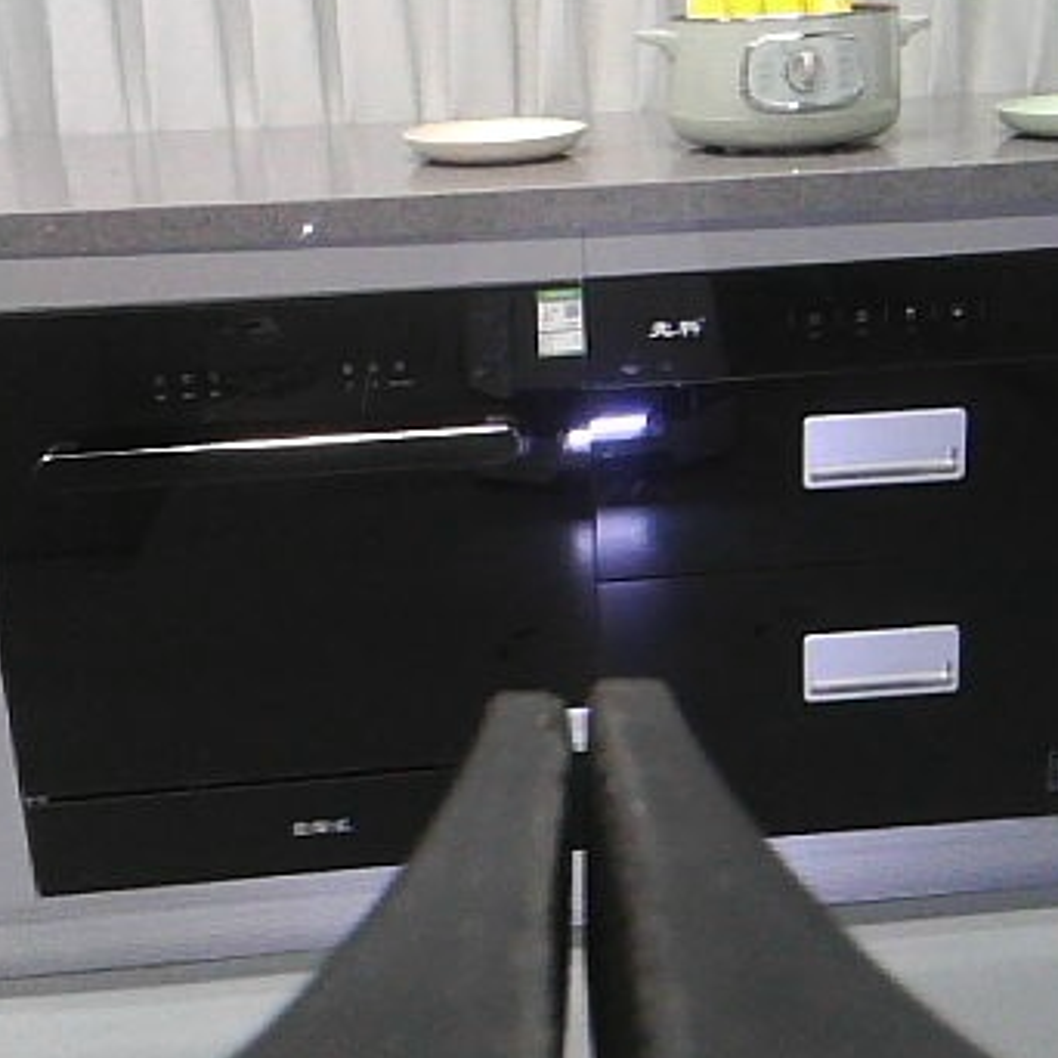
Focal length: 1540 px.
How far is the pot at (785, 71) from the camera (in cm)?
149.3
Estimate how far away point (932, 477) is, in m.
1.544
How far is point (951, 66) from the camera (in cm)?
203.9
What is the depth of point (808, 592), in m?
1.572
